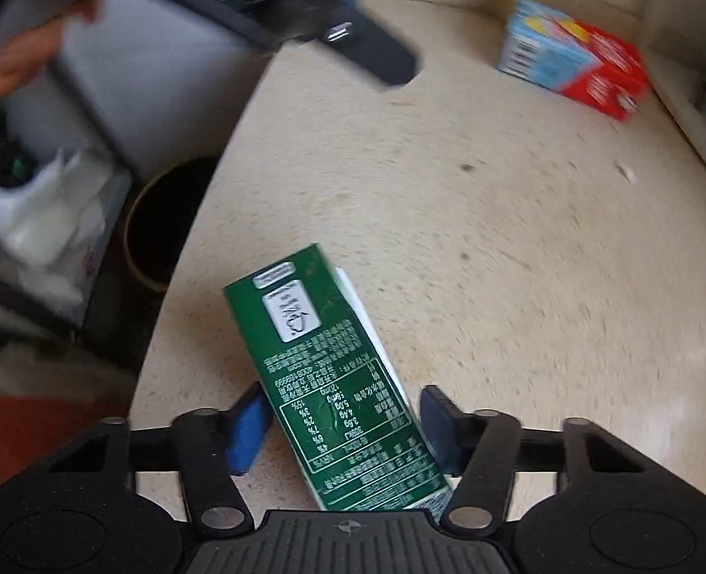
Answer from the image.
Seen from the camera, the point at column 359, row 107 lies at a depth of 10 in.
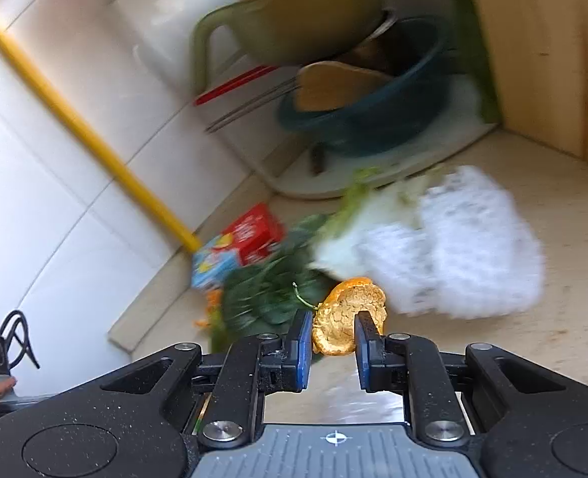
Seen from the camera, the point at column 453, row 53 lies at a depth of 13 in.
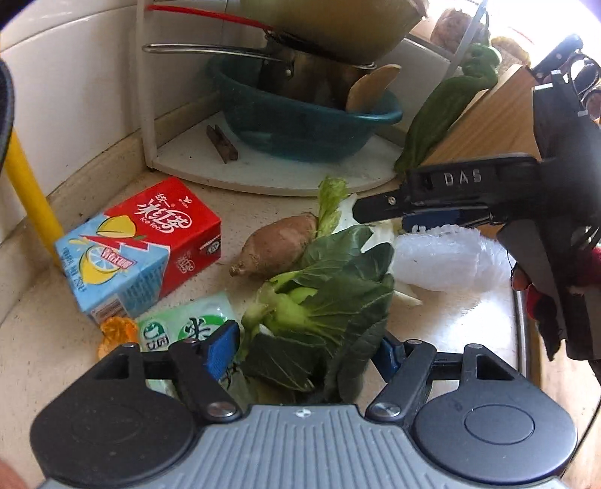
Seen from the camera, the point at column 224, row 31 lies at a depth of 9 in.
